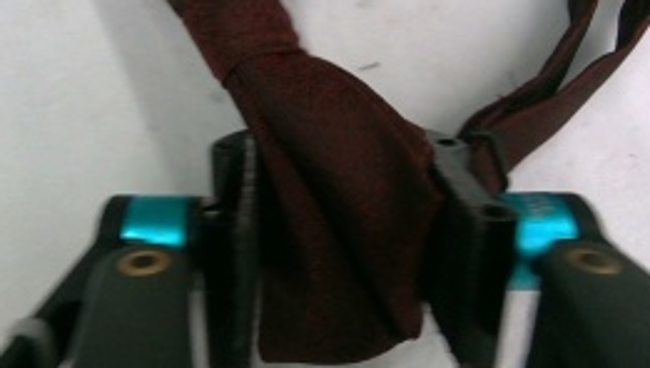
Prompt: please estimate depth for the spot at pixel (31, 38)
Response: 4.4 inches or so.

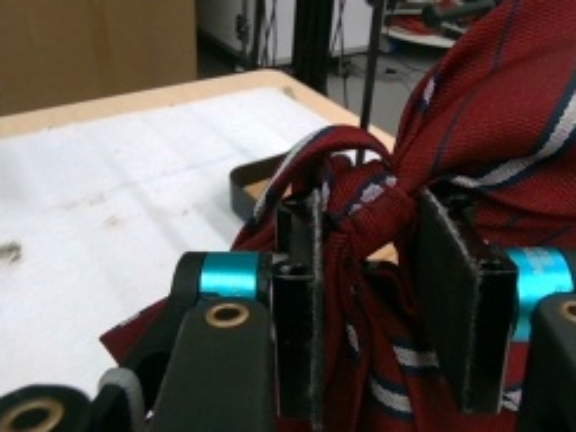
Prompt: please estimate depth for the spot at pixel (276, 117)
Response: 22.7 inches or so.

